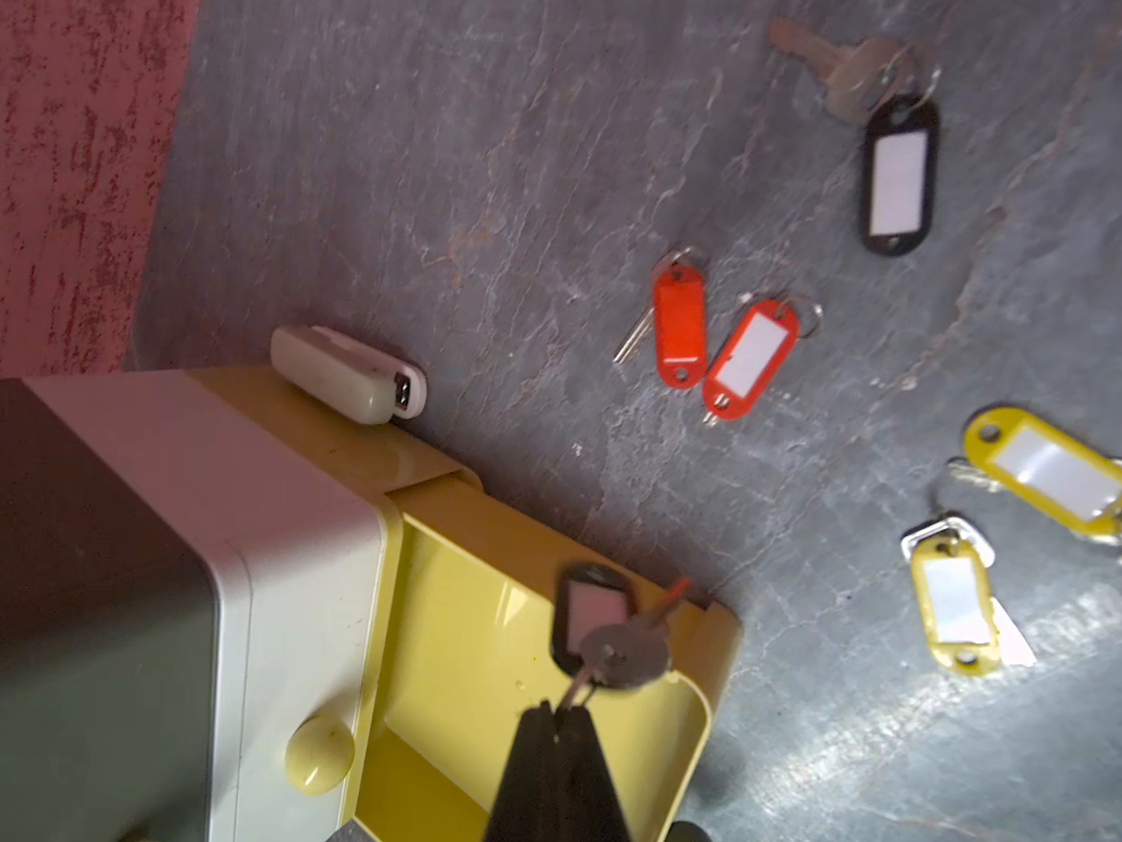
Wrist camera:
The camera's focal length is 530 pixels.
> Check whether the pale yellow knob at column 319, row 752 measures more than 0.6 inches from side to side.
Yes
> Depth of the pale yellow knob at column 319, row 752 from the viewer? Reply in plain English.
Seen from the camera, the pale yellow knob at column 319, row 752 lies at a depth of 0.229 meters.
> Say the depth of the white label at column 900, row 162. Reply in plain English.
The depth of the white label at column 900, row 162 is 0.180 meters.
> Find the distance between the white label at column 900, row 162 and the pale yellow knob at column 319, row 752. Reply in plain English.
Taking depth into account, the white label at column 900, row 162 and the pale yellow knob at column 319, row 752 are 0.311 meters apart.
